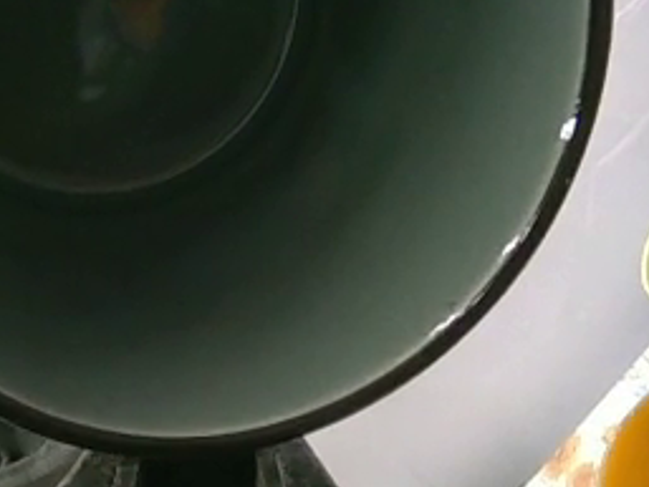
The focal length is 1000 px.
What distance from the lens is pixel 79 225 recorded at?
15.5cm

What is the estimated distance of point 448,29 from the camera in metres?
0.141

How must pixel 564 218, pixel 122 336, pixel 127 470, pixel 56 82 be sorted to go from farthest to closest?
pixel 564 218 → pixel 56 82 → pixel 122 336 → pixel 127 470

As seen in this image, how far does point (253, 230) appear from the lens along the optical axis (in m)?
0.156

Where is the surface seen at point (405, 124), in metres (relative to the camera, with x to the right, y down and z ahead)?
(0.011, -0.017, 0.148)

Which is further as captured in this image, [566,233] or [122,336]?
[566,233]

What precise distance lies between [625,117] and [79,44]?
22.66 inches

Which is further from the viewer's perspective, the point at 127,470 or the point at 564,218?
the point at 564,218

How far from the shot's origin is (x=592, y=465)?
687mm

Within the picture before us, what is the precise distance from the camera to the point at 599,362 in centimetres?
75.6

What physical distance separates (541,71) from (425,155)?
24 millimetres

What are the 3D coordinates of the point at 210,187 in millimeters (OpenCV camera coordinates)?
(-19, -9, 164)

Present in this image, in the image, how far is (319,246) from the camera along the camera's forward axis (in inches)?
5.82

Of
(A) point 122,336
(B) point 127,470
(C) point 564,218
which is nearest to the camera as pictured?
(B) point 127,470

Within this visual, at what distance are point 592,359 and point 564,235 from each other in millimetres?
106

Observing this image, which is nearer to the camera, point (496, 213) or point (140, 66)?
point (496, 213)

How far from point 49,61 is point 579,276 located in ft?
2.019

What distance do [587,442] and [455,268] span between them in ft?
2.024

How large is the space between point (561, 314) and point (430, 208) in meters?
0.622

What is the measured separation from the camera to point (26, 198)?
15.4 cm

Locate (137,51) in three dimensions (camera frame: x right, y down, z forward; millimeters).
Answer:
(-30, -31, 158)

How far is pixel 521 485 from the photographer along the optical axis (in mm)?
801

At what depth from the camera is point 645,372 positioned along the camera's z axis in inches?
27.11
